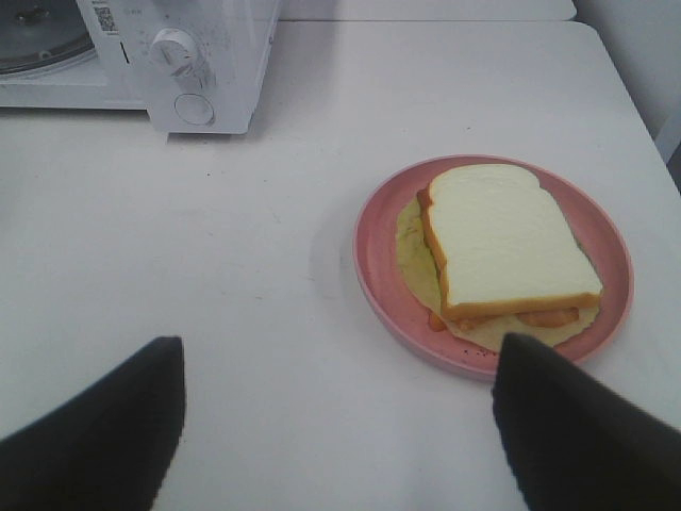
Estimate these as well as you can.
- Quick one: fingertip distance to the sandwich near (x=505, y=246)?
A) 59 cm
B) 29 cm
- B)
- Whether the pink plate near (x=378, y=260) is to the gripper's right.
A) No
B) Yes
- B)
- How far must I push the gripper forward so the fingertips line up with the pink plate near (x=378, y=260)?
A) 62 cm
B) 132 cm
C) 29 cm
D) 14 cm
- C)
